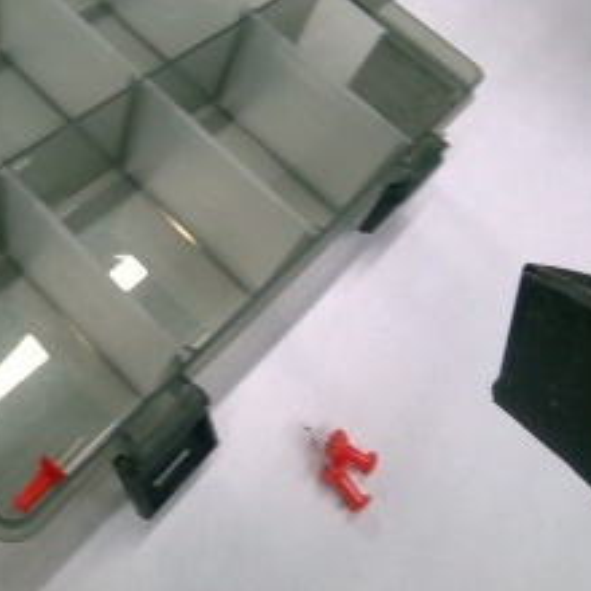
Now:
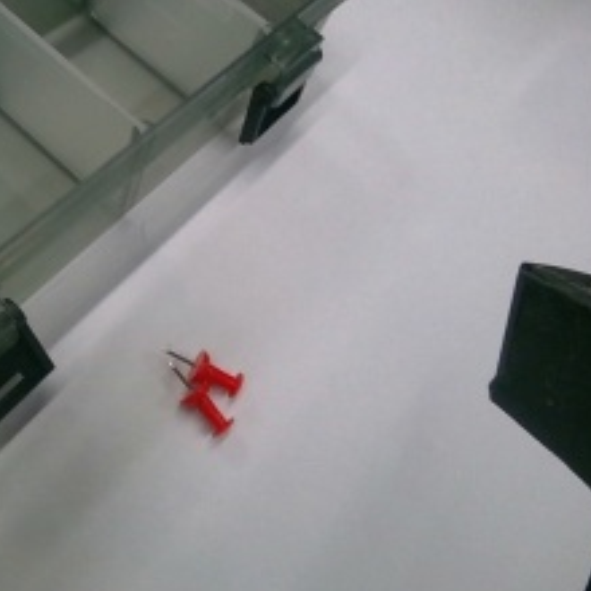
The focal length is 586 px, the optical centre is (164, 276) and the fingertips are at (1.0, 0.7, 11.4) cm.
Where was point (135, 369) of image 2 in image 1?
[278, 444]
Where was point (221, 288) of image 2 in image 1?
[349, 369]
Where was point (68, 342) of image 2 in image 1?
[219, 417]
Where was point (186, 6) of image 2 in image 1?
[326, 111]
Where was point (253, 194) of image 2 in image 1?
[371, 280]
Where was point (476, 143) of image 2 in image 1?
[563, 235]
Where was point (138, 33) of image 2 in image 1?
[269, 126]
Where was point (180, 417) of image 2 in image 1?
[320, 492]
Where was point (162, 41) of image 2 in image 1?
[296, 138]
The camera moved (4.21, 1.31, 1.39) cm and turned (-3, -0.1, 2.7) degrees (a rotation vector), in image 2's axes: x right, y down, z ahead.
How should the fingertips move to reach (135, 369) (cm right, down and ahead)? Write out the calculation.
In image 1: (278, 444)
Lens distortion: small
Without the rotation = (278, 444) rotated by (3, 0.1, -2.7) degrees = (285, 406)
Parallax in x = 285 - 135 = 150 px
Pixels from centre = 285 - 164 = 121 px
Depth = (focal length · move right - pixels from centre · move ahead) / parallax = (586 · 4.21 - 121 · 1.39) / 150 = (2467.06 - 168.19) / 150 = 2298.87 / 150 = 15.3 cm
Right of the camera = (x - centre x) · depth / focal length = (135 - 164) · 15.3 / 586 = -0.8 cm
Down from the camera = (y - centre y) · depth / focal length = (369 - 276) · 15.3 / 586 = 2.4 cm
From the fingertips = (right, down, depth) - fingertips = (-0.8, 2.4, 15.3) - (1.0, 0.7, 11.4) = (-1.8, 1.7, 3.9) cm
Between the fingers? no
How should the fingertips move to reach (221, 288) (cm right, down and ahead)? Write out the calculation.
In image 1: (349, 369)
Lens distortion: small
Without the rotation = (349, 369) rotated by (3, 0.1, -2.7) degrees = (352, 329)
Parallax in x = 352 - 221 = 131 px
Pixels from centre = 352 - 164 = 188 px
Depth = (focal length · move right - pixels from centre · move ahead) / parallax = (586 · 4.21 - 188 · 1.39) / 131 = (2467.06 - 261.32) / 131 = 2205.74 / 131 = 16.8 cm
Right of the camera = (x - centre x) · depth / focal length = (221 - 164) · 16.8 / 586 = 1.6 cm
Down from the camera = (y - centre y) · depth / focal length = (288 - 276) · 16.8 / 586 = 0.3 cm
From the fingertips = (right, down, depth) - fingertips = (1.6, 0.3, 16.8) - (1.0, 0.7, 11.4) = (0.6, -0.4, 5.4) cm
Between the fingers? no
